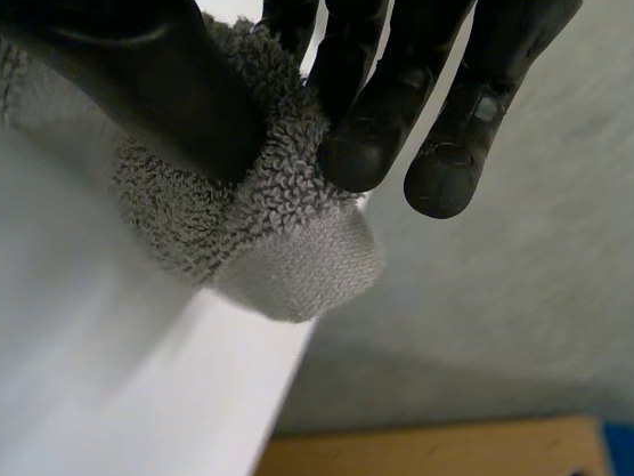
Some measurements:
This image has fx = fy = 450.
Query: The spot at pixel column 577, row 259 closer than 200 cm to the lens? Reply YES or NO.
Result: YES.
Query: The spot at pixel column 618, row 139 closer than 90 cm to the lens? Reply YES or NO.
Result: YES.
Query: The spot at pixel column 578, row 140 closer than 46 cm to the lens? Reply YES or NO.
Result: NO.
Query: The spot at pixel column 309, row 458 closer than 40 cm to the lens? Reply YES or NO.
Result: NO.
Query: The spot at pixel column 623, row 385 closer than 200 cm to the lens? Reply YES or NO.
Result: YES.
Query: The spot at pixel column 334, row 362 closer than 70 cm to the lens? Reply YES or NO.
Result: NO.
